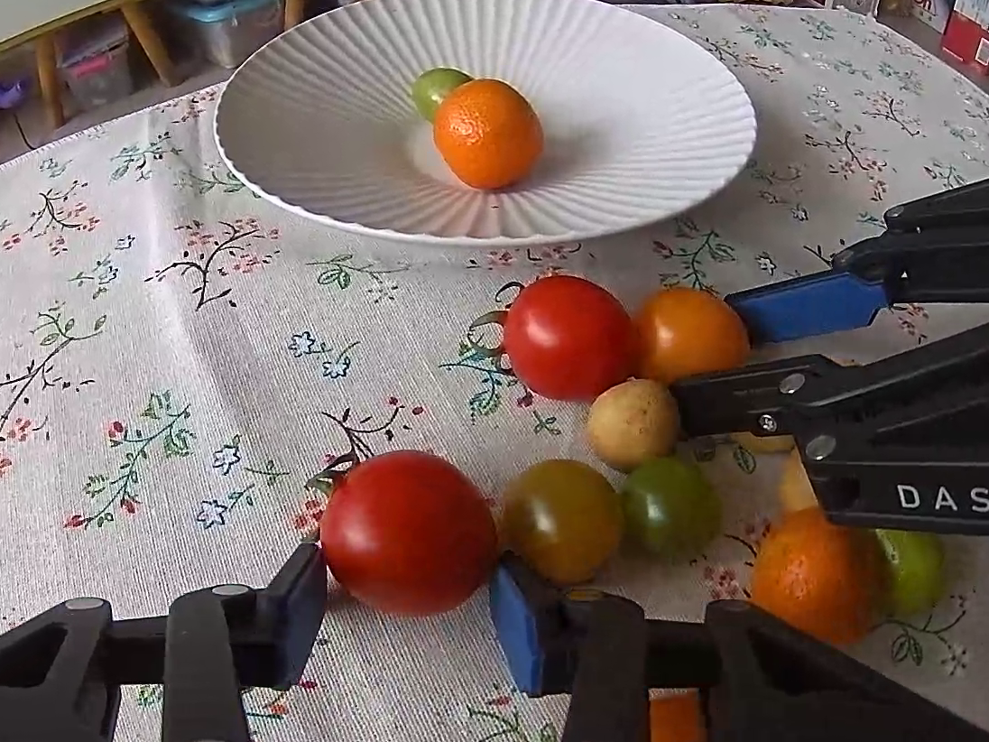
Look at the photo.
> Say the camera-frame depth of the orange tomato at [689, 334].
17.2 cm
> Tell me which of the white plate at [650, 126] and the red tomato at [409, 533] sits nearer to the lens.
the red tomato
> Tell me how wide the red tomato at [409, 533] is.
3.8 cm
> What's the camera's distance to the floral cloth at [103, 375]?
21.1 cm
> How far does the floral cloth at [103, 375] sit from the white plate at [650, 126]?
22.3 cm
